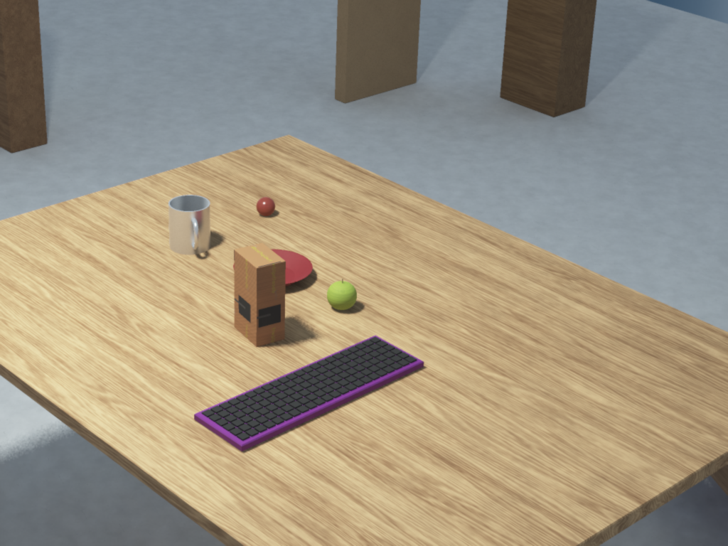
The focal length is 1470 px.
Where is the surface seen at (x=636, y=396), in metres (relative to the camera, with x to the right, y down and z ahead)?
(0.494, 0.223, 2.670)

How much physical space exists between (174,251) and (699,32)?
476.1 cm

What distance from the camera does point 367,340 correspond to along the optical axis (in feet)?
9.133

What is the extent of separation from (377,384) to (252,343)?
28.1 cm

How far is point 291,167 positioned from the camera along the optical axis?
11.683 ft

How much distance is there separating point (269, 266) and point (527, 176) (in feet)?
9.747

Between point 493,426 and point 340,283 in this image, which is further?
point 340,283

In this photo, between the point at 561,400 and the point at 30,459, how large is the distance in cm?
167.4

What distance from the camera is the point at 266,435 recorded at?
2.491 m

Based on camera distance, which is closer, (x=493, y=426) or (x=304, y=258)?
(x=493, y=426)

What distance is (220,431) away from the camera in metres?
2.494

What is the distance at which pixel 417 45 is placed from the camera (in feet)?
20.880

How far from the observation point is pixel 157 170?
5.477 m

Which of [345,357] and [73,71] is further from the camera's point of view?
[73,71]

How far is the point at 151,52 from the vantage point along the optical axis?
6682 millimetres

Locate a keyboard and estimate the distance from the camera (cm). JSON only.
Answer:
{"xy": [307, 392], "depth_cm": 260.7}

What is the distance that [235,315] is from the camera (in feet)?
9.274

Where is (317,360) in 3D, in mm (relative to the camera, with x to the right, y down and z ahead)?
(-86, 162, 2714)

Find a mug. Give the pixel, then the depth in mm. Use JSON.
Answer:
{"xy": [189, 225], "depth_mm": 3086}
